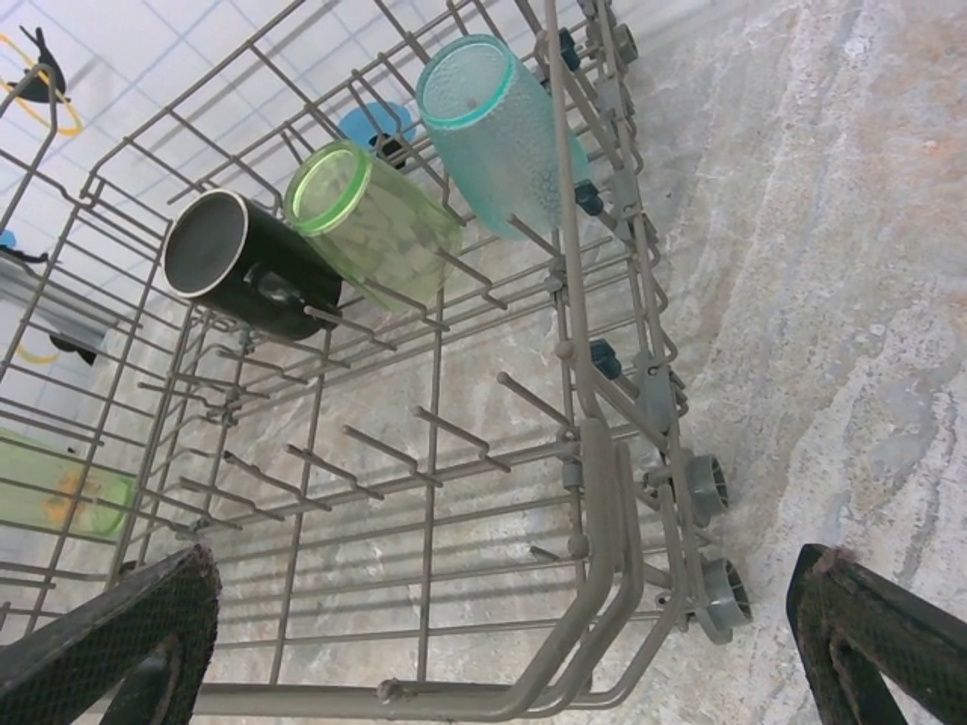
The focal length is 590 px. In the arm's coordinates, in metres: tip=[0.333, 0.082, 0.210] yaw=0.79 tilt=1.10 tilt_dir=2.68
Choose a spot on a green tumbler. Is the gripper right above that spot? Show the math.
Green tumbler: pixel (370, 222)
Going straight down, the gripper lands at: (769, 667)
Offset right in the image ≈ -0.150 m
Offset up in the image ≈ 0.239 m
Image right, in the arm's axes = (cos(yaw), sin(yaw)) = (cos(0.79), sin(0.79)) = (0.704, 0.710)
Image up, in the arm's axes = (-sin(yaw), cos(yaw)) = (-0.710, 0.704)
Move = offset right · image right + offset up · image up = -0.150 · (0.704, 0.710) + 0.239 · (-0.710, 0.704) = (-0.275, 0.062) m
Target = tip + move = (0.333, 0.082) + (-0.275, 0.062) = (0.058, 0.144) m
Distance to move = √((-0.275)² + 0.062²) = 0.282 m
Lined up (within 0.02 m)? 0.282 ≥ 0.02, so no
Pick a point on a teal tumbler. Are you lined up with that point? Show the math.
Teal tumbler: pixel (485, 106)
Going straight down, the gripper lands at: (769, 667)
Offset right in the image ≈ -0.049 m
Offset up in the image ≈ 0.243 m
Image right, in the arm's axes = (cos(yaw), sin(yaw)) = (cos(0.79), sin(0.79)) = (0.704, 0.710)
Image up, in the arm's axes = (-sin(yaw), cos(yaw)) = (-0.710, 0.704)
Move = offset right · image right + offset up · image up = -0.049 · (0.704, 0.710) + 0.243 · (-0.710, 0.704) = (-0.207, 0.136) m
Target = tip + move = (0.333, 0.082) + (-0.207, 0.136) = (0.126, 0.218) m
Distance to move = √((-0.207)² + 0.136²) = 0.248 m
Lined up (within 0.02 m)? 0.248 ≥ 0.02, so no
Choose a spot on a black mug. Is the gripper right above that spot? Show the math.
Black mug: pixel (233, 260)
Going straight down, the gripper lands at: (769, 667)
Offset right in the image ≈ -0.245 m
Offset up in the image ≈ 0.237 m
Image right, in the arm's axes = (cos(yaw), sin(yaw)) = (cos(0.79), sin(0.79)) = (0.704, 0.710)
Image up, in the arm's axes = (-sin(yaw), cos(yaw)) = (-0.710, 0.704)
Move = offset right · image right + offset up · image up = -0.245 · (0.704, 0.710) + 0.237 · (-0.710, 0.704) = (-0.341, -0.007) m
Target = tip + move = (0.333, 0.082) + (-0.341, -0.007) = (-0.008, 0.075) m
Distance to move = √((-0.341)² + (-0.007)²) = 0.341 m
Lined up (within 0.02 m)? 0.341 ≥ 0.02, so no
